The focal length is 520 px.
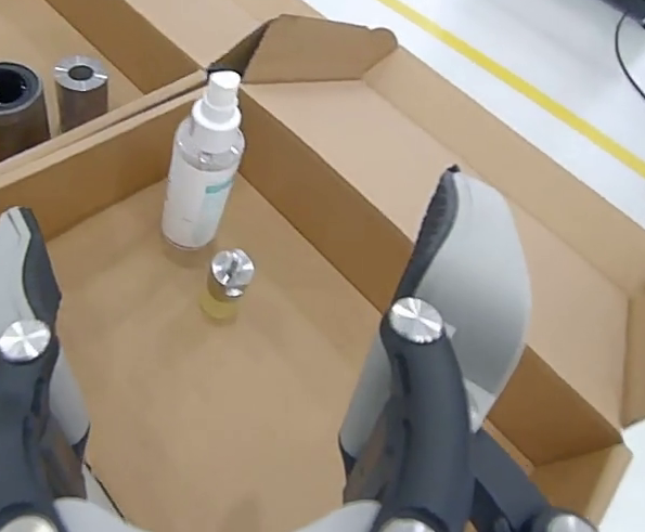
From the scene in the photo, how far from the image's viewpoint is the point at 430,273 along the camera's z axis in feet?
0.326

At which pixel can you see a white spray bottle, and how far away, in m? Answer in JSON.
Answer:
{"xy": [205, 167], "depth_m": 0.281}

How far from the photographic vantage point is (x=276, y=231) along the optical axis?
0.385 metres

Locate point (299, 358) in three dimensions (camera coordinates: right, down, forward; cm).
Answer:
(-1.7, 5.9, 34.1)

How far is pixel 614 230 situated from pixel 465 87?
1361 mm

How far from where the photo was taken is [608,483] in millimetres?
288

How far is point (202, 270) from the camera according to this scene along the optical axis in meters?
0.349

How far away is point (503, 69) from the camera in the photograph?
6.082 feet

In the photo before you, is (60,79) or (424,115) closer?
(60,79)

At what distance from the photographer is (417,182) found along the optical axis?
0.401 meters

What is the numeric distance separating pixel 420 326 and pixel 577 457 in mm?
285

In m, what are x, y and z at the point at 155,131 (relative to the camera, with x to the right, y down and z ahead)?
(-0.113, -0.089, 0.328)

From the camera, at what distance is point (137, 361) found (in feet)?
0.998

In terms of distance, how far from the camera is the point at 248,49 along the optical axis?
0.359m

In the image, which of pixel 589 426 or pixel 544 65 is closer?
pixel 589 426

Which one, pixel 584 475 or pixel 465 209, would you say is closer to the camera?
pixel 465 209

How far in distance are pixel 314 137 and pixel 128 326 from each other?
0.580 feet

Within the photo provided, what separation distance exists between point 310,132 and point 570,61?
81.00 inches

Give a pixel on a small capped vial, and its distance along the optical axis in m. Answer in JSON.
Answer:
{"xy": [227, 285], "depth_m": 0.302}
